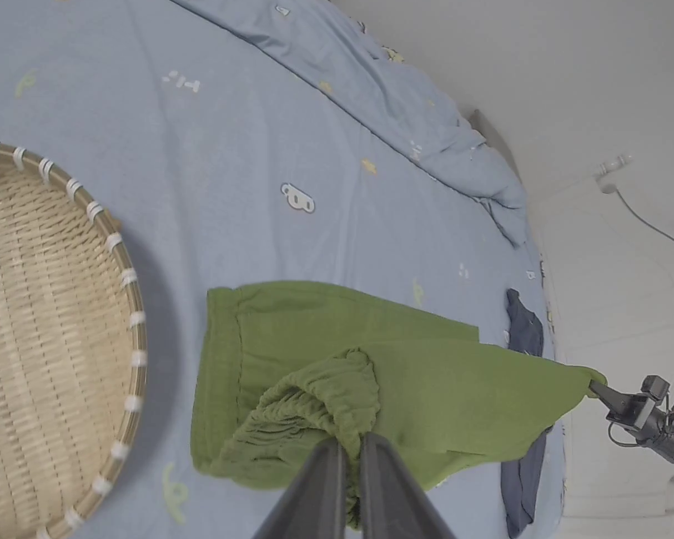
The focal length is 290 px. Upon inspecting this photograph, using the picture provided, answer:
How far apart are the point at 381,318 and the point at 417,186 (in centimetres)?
34.5

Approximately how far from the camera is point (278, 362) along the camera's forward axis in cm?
26.0

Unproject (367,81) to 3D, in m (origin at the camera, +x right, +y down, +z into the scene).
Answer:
(0.060, -0.402, 0.553)

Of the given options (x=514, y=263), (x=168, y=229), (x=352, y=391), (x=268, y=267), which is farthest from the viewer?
(x=514, y=263)

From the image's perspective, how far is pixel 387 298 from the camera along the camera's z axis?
0.416 m

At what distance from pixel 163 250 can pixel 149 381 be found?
121mm

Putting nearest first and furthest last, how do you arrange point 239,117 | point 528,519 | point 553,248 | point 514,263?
point 239,117
point 528,519
point 514,263
point 553,248

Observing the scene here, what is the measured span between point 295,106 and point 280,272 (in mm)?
299

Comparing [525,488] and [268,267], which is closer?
[268,267]

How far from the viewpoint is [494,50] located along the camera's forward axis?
1.124 m

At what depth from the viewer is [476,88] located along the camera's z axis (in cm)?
132.5

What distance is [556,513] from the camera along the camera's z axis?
1.852 ft

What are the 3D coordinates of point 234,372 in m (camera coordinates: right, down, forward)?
(-0.091, 0.089, 0.234)

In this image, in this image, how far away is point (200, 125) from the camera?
0.323 metres

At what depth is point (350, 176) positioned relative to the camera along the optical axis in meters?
0.462

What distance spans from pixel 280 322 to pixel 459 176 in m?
0.635

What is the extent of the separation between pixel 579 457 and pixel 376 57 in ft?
4.510

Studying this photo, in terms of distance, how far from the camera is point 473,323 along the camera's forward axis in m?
0.555

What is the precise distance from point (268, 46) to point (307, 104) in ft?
0.462

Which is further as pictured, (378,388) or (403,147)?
(403,147)

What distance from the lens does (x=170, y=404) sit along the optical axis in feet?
0.689

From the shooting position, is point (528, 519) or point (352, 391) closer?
point (352, 391)

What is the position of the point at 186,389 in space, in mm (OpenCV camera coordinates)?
(-134, 103, 223)
